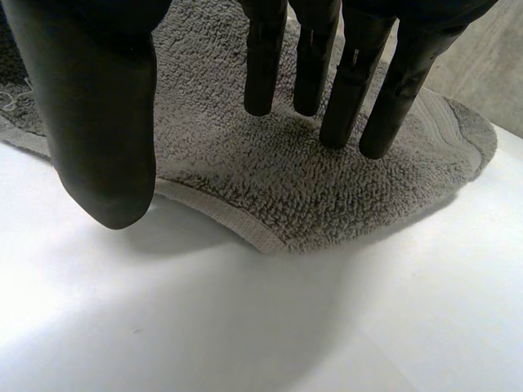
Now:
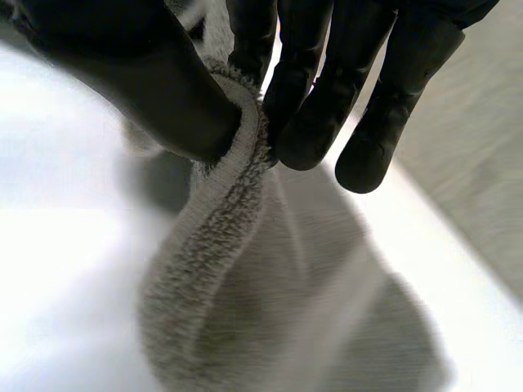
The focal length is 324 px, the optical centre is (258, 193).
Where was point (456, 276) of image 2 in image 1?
[520, 158]
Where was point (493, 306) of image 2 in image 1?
out of view
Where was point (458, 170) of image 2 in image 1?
[477, 53]
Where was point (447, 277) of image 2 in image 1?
[512, 160]
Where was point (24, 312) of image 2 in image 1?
out of view
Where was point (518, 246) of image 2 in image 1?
out of view
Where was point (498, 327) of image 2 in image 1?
out of view
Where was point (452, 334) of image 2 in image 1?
out of view
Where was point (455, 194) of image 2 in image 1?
[481, 81]
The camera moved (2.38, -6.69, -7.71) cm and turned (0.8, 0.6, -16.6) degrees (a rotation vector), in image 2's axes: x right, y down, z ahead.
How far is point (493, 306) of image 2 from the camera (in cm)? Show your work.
Match in image 1: out of view, so can't triangulate
Depth by eye ≈ 47.3 cm
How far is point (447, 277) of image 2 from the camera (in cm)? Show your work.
Match in image 1: (512, 160)
Lens distortion: small
Corrected for the turn = (512, 160) rotated by (-0.8, -0.6, 16.6) degrees = (505, 238)
Parallax in x = 505 − 447 = 58 px
Pixels from centre = 505 − 258 = 247 px
Depth = (focal length × move right − pixels from centre × move ahead) ÷ parallax = (324 × 2.38 − 247 × (-7.71)) ÷ 58 = (771.12 − (-1904.37)) ÷ 58 = 2675.49 ÷ 58 = 46.1 cm
